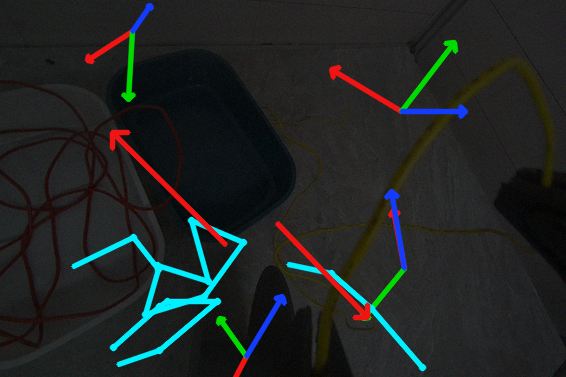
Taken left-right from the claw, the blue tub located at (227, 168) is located 11.6 centimetres to the left.
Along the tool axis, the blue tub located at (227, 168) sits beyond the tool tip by 30.1 centimetres.
